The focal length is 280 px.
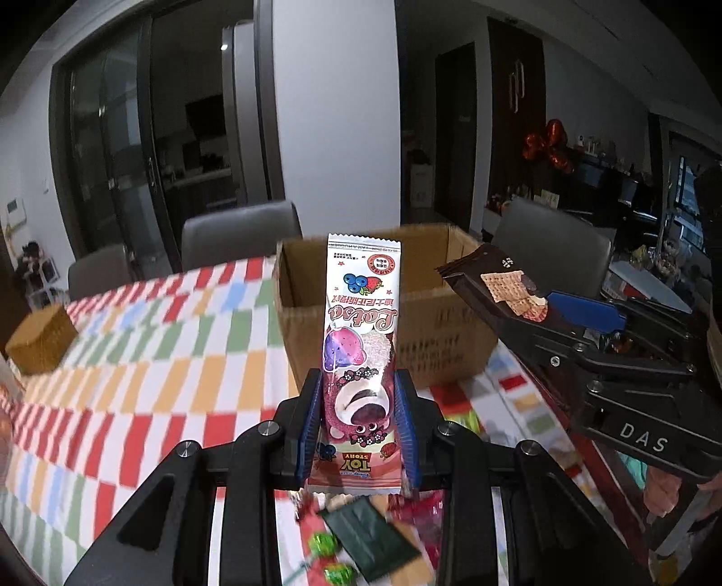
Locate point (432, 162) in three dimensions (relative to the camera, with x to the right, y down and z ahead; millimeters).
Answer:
(954, -1863, 3135)

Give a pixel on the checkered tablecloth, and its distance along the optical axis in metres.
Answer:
(158, 361), 0.367 metres

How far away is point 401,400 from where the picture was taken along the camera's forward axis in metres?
0.096

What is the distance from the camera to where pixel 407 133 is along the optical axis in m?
3.280

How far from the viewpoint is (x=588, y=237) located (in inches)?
19.54

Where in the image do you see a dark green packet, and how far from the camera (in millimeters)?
(370, 537), 177 millimeters

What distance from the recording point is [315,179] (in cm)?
125.0

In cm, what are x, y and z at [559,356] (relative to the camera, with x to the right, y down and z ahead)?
(9.0, 2.2, 9.8)

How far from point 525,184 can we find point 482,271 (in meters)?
2.750

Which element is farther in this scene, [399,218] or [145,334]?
[399,218]

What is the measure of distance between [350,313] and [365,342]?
0.016m

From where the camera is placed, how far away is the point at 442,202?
3.244 meters

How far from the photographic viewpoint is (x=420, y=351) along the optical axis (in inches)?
10.57

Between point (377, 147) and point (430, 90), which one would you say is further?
point (430, 90)

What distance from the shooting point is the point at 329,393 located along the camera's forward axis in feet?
0.358

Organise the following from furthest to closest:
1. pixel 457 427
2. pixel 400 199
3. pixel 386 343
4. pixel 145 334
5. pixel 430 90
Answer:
pixel 430 90 > pixel 400 199 > pixel 145 334 > pixel 386 343 > pixel 457 427

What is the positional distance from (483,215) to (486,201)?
0.155 meters

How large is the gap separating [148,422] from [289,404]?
335mm

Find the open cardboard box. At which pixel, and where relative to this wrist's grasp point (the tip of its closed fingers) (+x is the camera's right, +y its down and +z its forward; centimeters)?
(433, 334), offset (7.2, -0.9, 12.6)

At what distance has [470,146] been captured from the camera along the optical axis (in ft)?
7.739
